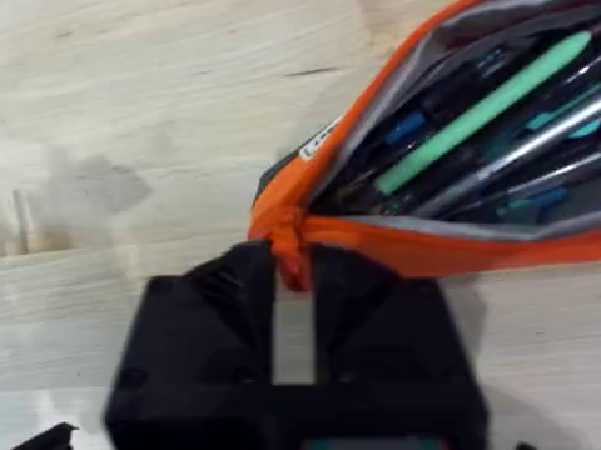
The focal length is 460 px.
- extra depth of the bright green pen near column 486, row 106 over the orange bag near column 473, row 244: 1.8 inches.
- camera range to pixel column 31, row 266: 12.2 inches.
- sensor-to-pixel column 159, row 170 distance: 11.6 inches.
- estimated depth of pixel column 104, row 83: 11.9 inches.
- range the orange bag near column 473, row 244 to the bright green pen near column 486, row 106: 3.1 inches.
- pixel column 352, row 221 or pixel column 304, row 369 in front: Pixel column 352, row 221.
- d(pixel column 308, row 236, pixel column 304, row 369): 4.4 inches.
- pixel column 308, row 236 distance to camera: 7.8 inches.
